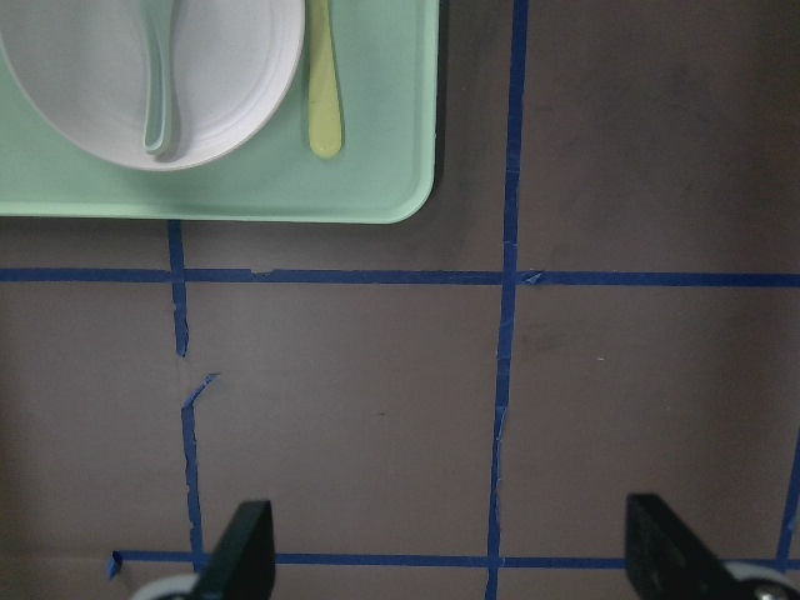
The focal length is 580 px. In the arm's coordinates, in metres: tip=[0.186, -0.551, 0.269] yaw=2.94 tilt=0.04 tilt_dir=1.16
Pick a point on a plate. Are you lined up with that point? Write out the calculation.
Plate: pixel (236, 75)
Spot straight below the gripper: (424, 325)
Gap right in the image ≈ -0.123 m
Gap up in the image ≈ 0.178 m
Image right, in the arm's axes = (cos(yaw), sin(yaw)) = (cos(2.94), sin(2.94)) = (-0.980, 0.200)
Image up, in the arm's axes = (-sin(yaw), cos(yaw)) = (-0.200, -0.980)
Move = gap right · image right + gap up · image up = -0.123 · (-0.980, 0.200) + 0.178 · (-0.200, -0.980) = (0.085, -0.199) m
Goal = tip + move = (0.186, -0.551) + (0.085, -0.199) = (0.271, -0.750) m
Distance to move = √(0.085² + (-0.199)²) = 0.216 m
Lined up (within 0.02 m)? 0.216 ≥ 0.02, so no
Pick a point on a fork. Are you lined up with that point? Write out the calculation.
Fork: pixel (323, 75)
Spot straight below the gripper: (424, 325)
Gap right in the image ≈ -0.065 m
Gap up in the image ≈ 0.177 m
Image right, in the arm's axes = (cos(yaw), sin(yaw)) = (cos(2.94), sin(2.94)) = (-0.980, 0.200)
Image up, in the arm's axes = (-sin(yaw), cos(yaw)) = (-0.200, -0.980)
Move = gap right · image right + gap up · image up = -0.065 · (-0.980, 0.200) + 0.177 · (-0.200, -0.980) = (0.028, -0.186) m
Goal = tip + move = (0.186, -0.551) + (0.028, -0.186) = (0.214, -0.737) m
Distance to move = √(0.028² + (-0.186)²) = 0.188 m
Lined up (within 0.02 m)? 0.188 ≥ 0.02, so no
